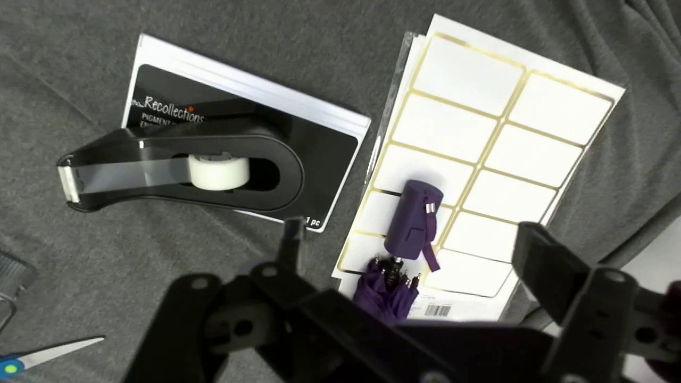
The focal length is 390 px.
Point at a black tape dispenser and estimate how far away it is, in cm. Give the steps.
Location: (265, 196)
Edges: (180, 124), (180, 201)
Apparent size = 201 - 124 = 77 px
Real size ≈ 6.1 cm
Depth = focal length · real size / apparent size = 390 · 6.1 / 77 = 30.9 cm
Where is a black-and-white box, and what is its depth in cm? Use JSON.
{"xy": [330, 169], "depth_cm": 37.3}
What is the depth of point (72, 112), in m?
0.319
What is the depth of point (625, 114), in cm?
39.7
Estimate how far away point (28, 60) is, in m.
0.298
